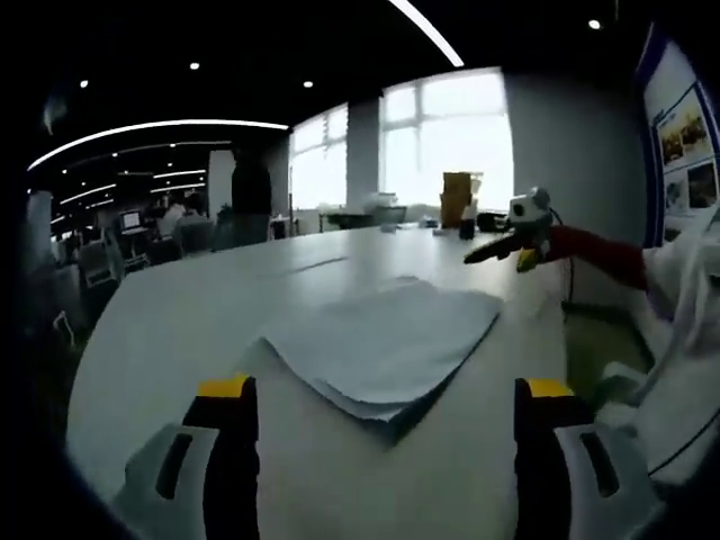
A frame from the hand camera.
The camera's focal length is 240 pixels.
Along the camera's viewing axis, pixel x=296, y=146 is 411.4 centimeters out.
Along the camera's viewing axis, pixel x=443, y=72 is 207.4 centimeters out.
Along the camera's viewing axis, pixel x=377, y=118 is 284.2 centimeters out.
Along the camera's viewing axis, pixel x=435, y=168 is 256.8 centimeters out.
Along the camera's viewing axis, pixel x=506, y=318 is 31.4 centimeters out.
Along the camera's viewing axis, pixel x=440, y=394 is 18.3 centimeters out.
